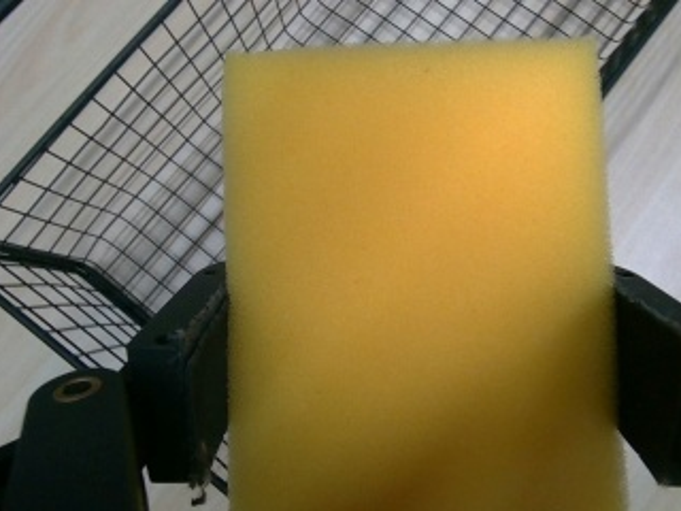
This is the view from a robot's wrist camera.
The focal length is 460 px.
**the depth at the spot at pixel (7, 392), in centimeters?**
Close to 23.6 cm.

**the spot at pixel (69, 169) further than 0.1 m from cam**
Yes

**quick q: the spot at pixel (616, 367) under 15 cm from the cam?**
Yes

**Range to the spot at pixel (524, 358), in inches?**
The depth is 3.0 in.

